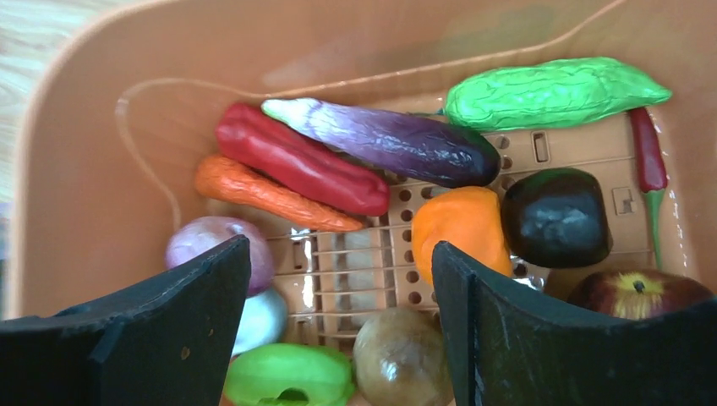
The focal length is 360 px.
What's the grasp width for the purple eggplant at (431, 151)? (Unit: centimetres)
about 3.8 cm

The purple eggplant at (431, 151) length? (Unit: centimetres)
about 17.4 cm

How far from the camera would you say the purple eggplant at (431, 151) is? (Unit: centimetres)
about 24.2 cm

